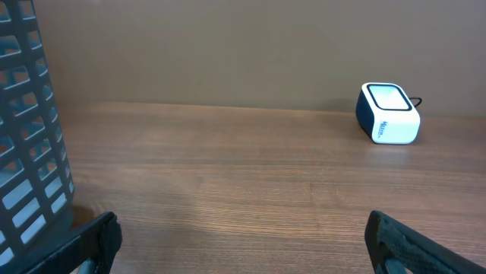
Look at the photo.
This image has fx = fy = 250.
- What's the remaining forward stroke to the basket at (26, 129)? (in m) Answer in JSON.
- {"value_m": 0.13}
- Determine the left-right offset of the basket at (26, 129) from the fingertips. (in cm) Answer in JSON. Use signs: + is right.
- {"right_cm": -19}
